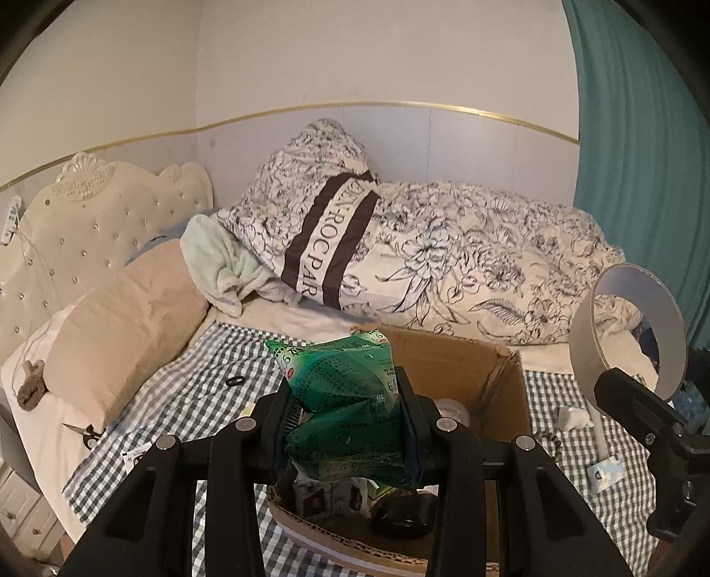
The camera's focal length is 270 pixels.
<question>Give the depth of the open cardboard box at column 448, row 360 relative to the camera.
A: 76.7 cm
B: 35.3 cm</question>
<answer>B</answer>
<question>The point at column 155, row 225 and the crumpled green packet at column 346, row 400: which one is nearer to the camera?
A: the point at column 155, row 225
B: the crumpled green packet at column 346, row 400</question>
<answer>B</answer>
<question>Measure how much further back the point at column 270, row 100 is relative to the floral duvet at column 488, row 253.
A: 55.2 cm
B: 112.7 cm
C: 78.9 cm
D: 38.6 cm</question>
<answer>A</answer>
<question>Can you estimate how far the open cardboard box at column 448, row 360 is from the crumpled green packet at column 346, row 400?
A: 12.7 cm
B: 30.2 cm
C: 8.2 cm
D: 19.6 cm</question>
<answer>B</answer>
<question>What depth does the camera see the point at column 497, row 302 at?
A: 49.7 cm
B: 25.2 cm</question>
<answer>A</answer>
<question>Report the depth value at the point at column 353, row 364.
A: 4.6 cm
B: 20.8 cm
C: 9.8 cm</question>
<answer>C</answer>
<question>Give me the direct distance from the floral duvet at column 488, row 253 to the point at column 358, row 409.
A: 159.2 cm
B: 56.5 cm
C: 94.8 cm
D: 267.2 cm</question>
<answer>B</answer>
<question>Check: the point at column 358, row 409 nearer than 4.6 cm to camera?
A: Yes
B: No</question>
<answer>B</answer>
